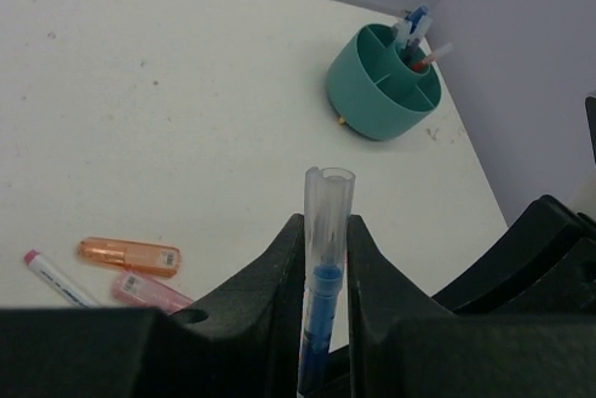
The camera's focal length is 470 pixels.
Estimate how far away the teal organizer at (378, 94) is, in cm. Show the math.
True size ≈ 13.6 cm
Edges: (342, 51), (418, 121)
Size in pixels = √((418 - 342)² + (121 - 51)²) = 103 px
Distance = focal length × true size / size in pixels = 470 × 13.6 / 103 = 62.1 cm
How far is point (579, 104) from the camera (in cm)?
74.2
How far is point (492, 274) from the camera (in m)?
0.185
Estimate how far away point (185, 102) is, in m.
0.536
